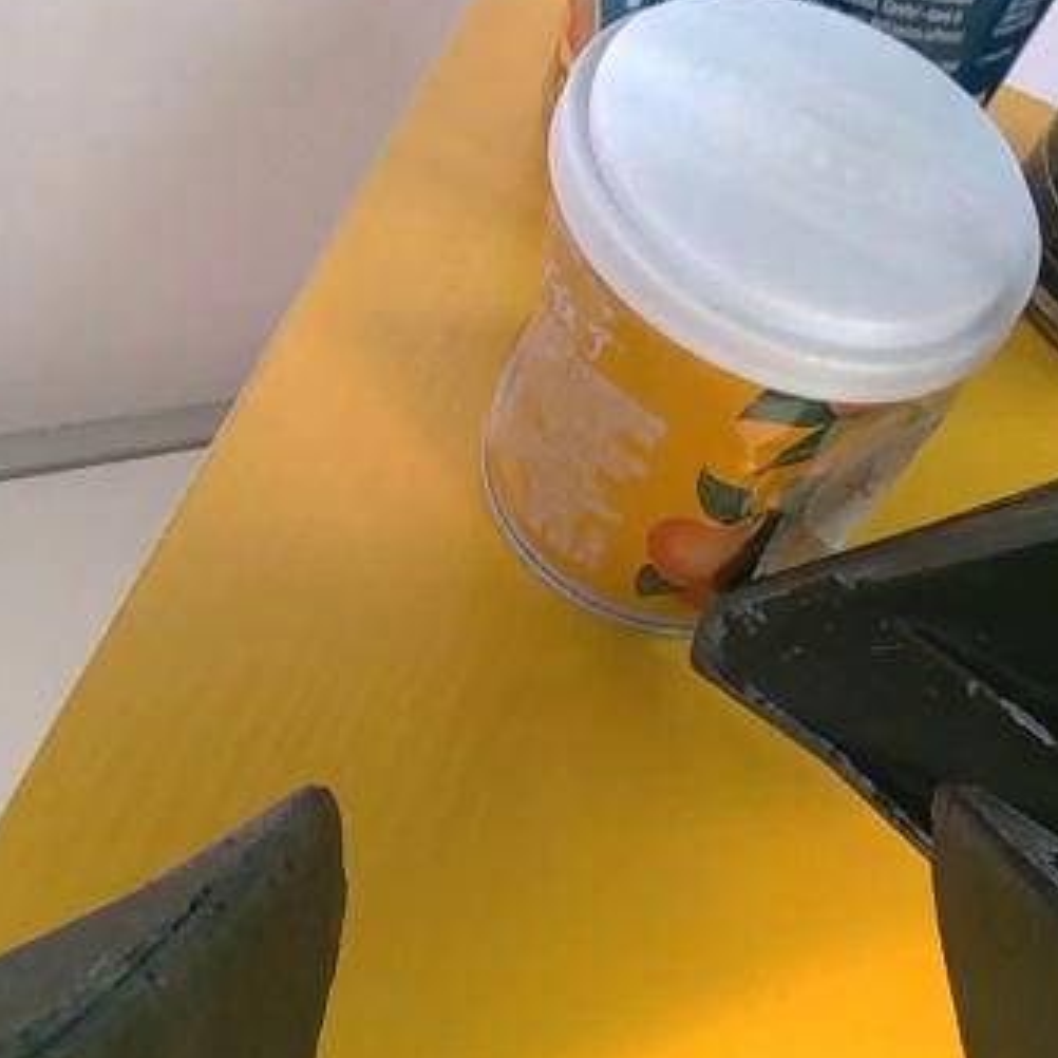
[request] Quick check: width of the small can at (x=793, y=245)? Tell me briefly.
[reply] The true width of the small can at (x=793, y=245) is 5.7 cm.
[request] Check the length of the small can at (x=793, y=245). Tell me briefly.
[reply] The longest measurement of the small can at (x=793, y=245) is around 8.6 cm.
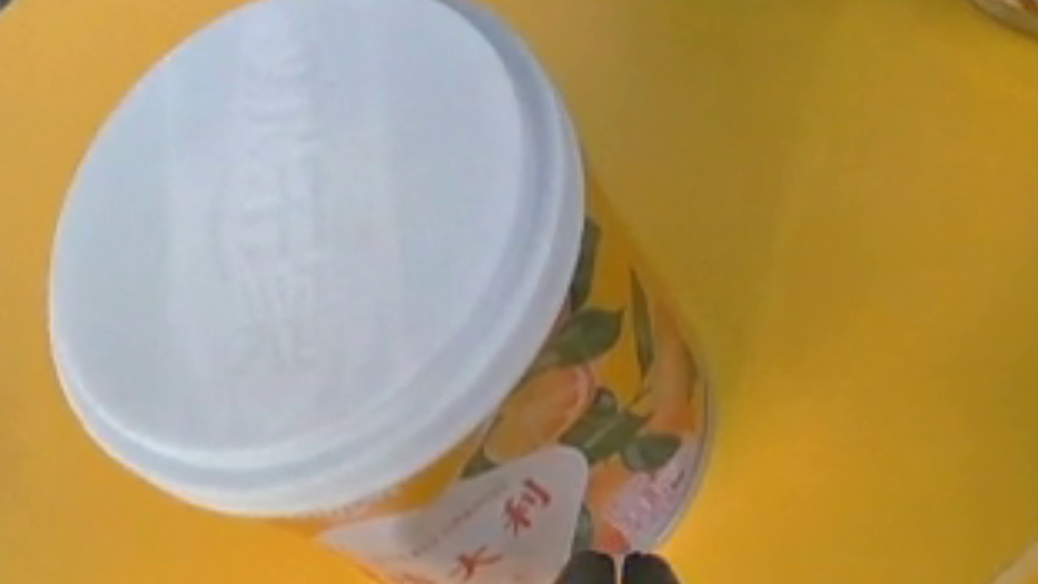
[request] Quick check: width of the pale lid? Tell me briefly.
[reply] The true width of the pale lid is 6.5 cm.
